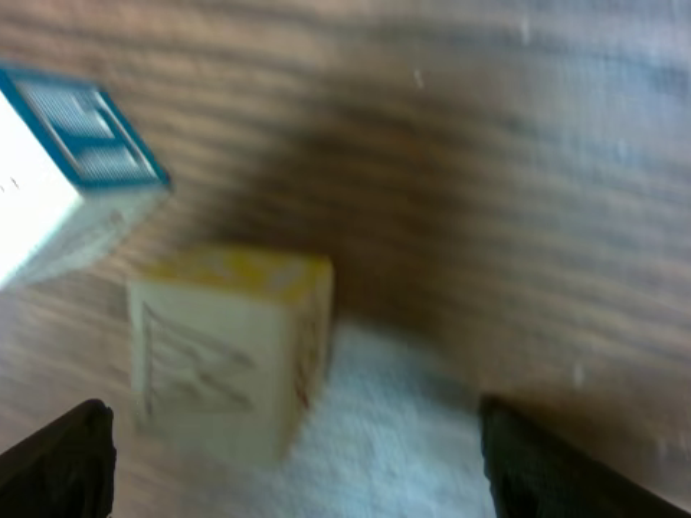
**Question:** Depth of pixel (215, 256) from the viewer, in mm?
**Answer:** Pixel (215, 256) sits about 96 millimeters away.

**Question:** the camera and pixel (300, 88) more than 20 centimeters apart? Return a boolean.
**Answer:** False

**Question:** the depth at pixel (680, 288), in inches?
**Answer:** It's about 3.4 inches away.

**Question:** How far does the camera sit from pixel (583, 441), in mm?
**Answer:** That's 97 millimeters.

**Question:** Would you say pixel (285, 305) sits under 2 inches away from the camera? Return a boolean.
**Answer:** False

